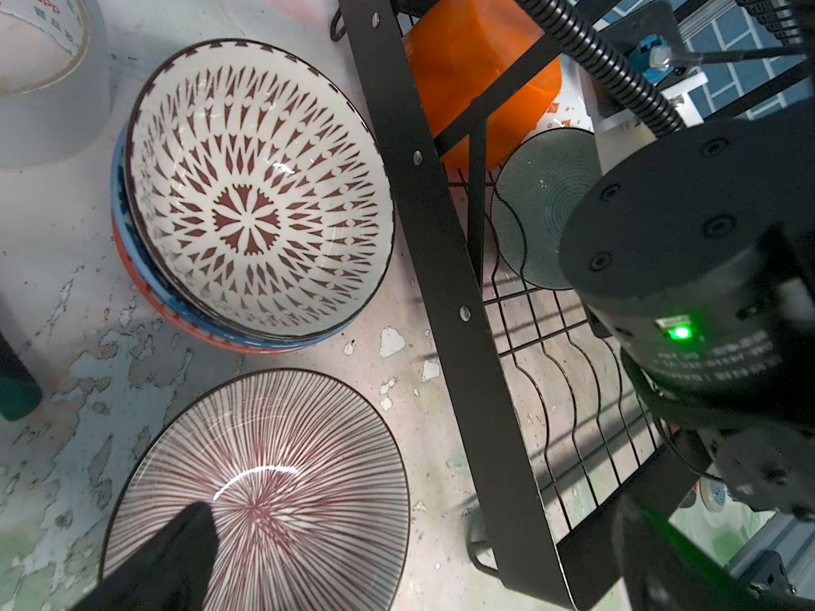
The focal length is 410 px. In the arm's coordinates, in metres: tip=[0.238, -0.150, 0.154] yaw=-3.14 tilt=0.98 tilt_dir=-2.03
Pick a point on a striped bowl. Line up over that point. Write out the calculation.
Striped bowl: at (285, 482)
Going straight down, the gripper lands at: (250, 486)
Error right in the image ~ 0.017 m
Error up in the image ~ 0.001 m
Image right, in the arm's axes = (cos(yaw), sin(yaw)) = (cos(-3.14), sin(-3.14)) = (-1.000, -0.002)
Image up, in the arm's axes = (-sin(yaw), cos(yaw)) = (0.002, -1.000)
Move = error right * image right + error up * image up = 0.017 * (-1.000, -0.002) + 0.001 * (0.002, -1.000) = (-0.017, -0.001) m
New position = tip + move = (0.238, -0.150) + (-0.017, -0.001) = (0.221, -0.151) m
Distance to move = sqrt((-0.017)**2 + (-0.001)**2) = 0.017 m
Already lined up (within 0.02 m)? 0.017 < 0.02, so yes
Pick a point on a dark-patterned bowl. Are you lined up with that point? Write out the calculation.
Dark-patterned bowl: at (254, 199)
Going straight down, the gripper lands at: (250, 486)
Error right in the image ~ -0.024 m
Error up in the image ~ 0.124 m
Image right, in the arm's axes = (cos(yaw), sin(yaw)) = (cos(-3.14), sin(-3.14)) = (-1.000, -0.002)
Image up, in the arm's axes = (-sin(yaw), cos(yaw)) = (0.002, -1.000)
Move = error right * image right + error up * image up = -0.024 * (-1.000, -0.002) + 0.124 * (0.002, -1.000) = (0.024, -0.124) m
New position = tip + move = (0.238, -0.150) + (0.024, -0.124) = (0.262, -0.274) m
Distance to move = sqrt(0.024**2 + (-0.124)**2) = 0.126 m
Lined up (within 0.02 m)? 0.126 >= 0.02, so no
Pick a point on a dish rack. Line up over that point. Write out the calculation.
Dish rack: at (431, 186)
Going straight down, the gripper lands at: (250, 486)
Error right in the image ~ 0.071 m
Error up in the image ~ 0.154 m
Image right, in the arm's axes = (cos(yaw), sin(yaw)) = (cos(-3.14), sin(-3.14)) = (-1.000, -0.002)
Image up, in the arm's axes = (-sin(yaw), cos(yaw)) = (0.002, -1.000)
Move = error right * image right + error up * image up = 0.071 * (-1.000, -0.002) + 0.154 * (0.002, -1.000) = (-0.071, -0.154) m
New position = tip + move = (0.238, -0.150) + (-0.071, -0.154) = (0.167, -0.304) m
Distance to move = sqrt((-0.071)**2 + (-0.154)**2) = 0.170 m
Already lined up (within 0.02 m)? 0.170 >= 0.02, so no
